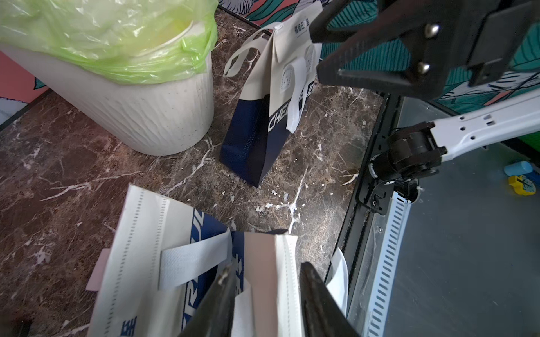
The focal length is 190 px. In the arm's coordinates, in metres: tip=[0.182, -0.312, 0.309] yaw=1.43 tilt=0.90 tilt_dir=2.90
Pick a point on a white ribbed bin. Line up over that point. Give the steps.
White ribbed bin: pixel (158, 117)
Spot straight below the gripper: (245, 258)
Offset right in the picture ≈ -0.146 m
Offset up in the picture ≈ 0.186 m
Picture right, in the arm's axes = (cos(yaw), sin(yaw)) = (cos(1.43), sin(1.43)) = (0.140, 0.990)
Picture up, in the arm's axes = (-sin(yaw), cos(yaw)) = (-0.990, 0.140)
Move = offset right × picture right + offset up × picture up = -0.146 × (0.140, 0.990) + 0.186 × (-0.990, 0.140) = (-0.205, -0.118) m
Goal = tip + move = (0.182, -0.312) + (-0.205, -0.118) = (-0.023, -0.430) m
Distance to move = √((-0.205)² + (-0.118)²) = 0.237 m
Lined up before moving (within 0.02 m)? 0.237 ≥ 0.02, so no
